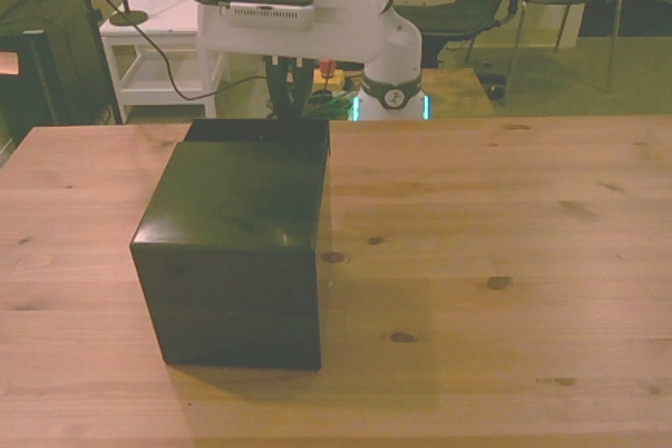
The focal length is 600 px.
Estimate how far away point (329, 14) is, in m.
0.603
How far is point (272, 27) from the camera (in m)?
0.624
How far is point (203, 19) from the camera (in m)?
0.638
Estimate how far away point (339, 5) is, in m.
0.594
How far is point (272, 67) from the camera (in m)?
0.651
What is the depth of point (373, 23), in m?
0.592
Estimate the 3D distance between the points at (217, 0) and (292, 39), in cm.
8.9
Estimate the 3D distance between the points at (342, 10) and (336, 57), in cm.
4.9
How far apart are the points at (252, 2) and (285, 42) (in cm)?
5.2
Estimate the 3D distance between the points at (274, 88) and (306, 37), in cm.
7.3
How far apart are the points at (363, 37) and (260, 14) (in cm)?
11.1
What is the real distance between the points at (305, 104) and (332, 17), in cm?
10.6
